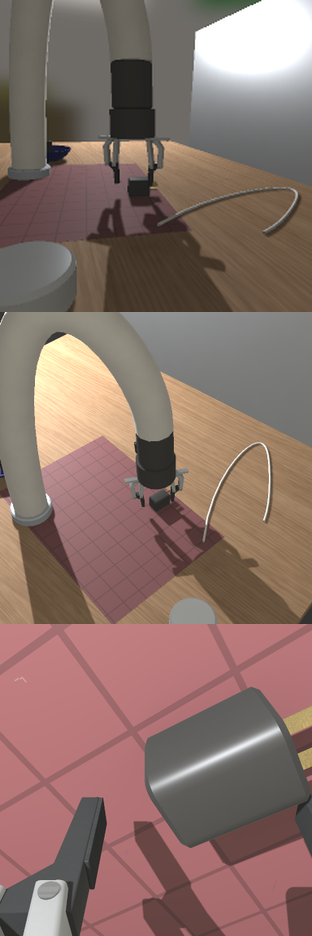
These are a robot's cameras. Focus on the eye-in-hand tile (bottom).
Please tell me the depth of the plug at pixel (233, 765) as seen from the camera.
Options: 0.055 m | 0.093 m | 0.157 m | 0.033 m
0.093 m
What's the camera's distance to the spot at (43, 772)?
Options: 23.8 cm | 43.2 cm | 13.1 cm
13.1 cm
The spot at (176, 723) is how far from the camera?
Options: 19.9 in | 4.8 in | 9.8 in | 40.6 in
4.8 in
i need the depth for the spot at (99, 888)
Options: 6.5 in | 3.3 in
6.5 in
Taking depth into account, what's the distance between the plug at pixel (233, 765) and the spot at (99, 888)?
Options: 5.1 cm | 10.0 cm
10.0 cm
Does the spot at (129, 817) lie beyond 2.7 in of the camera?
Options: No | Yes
Yes
